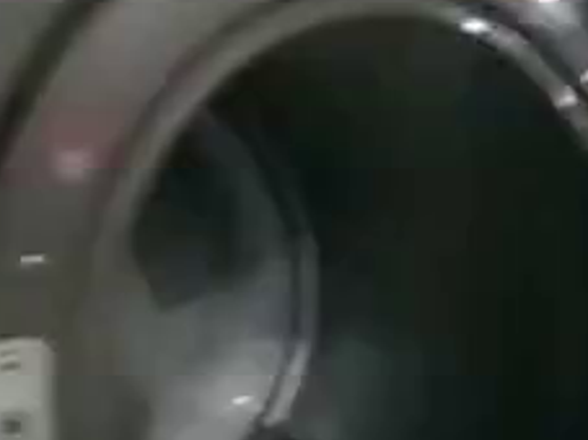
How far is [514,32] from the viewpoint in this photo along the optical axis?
1.878 ft

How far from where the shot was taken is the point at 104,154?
1.315ft

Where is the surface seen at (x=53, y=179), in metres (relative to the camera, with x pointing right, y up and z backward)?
(-0.111, 0.018, -0.386)

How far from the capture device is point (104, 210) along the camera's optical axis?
0.403 meters

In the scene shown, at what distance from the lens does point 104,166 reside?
1.317 ft

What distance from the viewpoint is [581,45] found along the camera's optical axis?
1.963ft

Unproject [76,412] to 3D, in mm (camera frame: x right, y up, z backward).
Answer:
(-104, -93, -397)

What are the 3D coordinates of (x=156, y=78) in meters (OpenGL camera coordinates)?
(-0.067, 0.068, -0.414)

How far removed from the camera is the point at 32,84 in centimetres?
37.4

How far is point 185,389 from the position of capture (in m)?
1.122

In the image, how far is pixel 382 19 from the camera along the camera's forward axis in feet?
1.670

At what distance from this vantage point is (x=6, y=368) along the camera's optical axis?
37.6 centimetres
